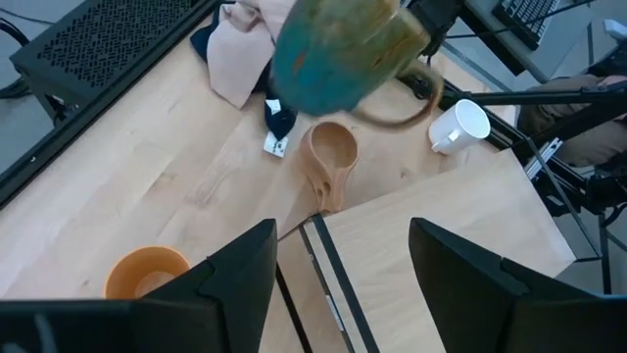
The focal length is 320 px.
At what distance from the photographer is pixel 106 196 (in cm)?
40.8

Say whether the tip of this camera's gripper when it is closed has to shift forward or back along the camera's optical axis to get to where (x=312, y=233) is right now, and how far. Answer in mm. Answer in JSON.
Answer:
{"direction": "forward", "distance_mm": 230}

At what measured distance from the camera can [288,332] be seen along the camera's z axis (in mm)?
430

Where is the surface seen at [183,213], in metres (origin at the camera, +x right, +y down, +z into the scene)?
(-0.183, 0.047, 0.437)

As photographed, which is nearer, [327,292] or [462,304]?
[462,304]

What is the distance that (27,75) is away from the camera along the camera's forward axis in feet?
2.308

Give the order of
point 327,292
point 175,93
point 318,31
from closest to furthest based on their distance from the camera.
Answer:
point 318,31 < point 327,292 < point 175,93

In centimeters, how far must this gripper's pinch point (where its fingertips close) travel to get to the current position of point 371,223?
27.1

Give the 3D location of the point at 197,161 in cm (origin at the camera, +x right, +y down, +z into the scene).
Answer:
(-17.6, -2.7, 47.1)

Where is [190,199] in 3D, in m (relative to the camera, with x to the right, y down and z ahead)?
(-0.177, 0.028, 0.447)

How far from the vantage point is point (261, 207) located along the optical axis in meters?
0.482

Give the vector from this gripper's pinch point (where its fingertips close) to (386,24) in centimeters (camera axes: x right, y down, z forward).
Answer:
(3.6, -12.1, 9.7)

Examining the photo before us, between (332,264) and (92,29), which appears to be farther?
(92,29)

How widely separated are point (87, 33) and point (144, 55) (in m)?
0.433

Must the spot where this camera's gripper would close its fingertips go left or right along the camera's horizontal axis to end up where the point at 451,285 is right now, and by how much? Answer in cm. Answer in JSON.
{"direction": "right", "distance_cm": 2.4}

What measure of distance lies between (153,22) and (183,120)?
0.492 meters

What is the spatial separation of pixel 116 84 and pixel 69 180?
5.98 inches

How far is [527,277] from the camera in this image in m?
0.065

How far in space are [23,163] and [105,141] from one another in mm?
89

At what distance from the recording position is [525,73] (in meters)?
0.862

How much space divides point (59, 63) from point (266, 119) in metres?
0.568

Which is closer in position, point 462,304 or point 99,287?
point 462,304

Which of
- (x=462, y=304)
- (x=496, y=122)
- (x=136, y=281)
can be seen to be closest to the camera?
(x=462, y=304)

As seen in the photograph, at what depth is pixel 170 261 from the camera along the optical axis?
349mm

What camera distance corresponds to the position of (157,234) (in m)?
0.415

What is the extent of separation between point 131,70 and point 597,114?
0.814m

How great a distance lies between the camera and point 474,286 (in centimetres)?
7.0
